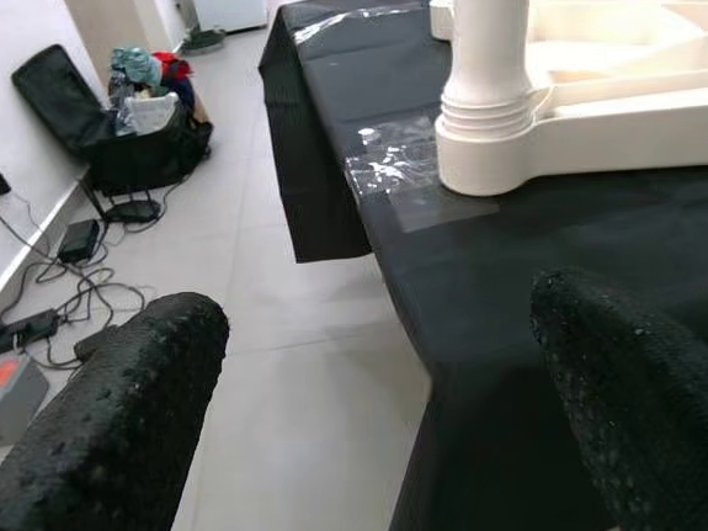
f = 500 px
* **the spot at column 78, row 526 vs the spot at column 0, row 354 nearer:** spot at column 78, row 526
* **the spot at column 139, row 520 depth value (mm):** 64
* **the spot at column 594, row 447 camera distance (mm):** 81
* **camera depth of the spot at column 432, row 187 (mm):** 308
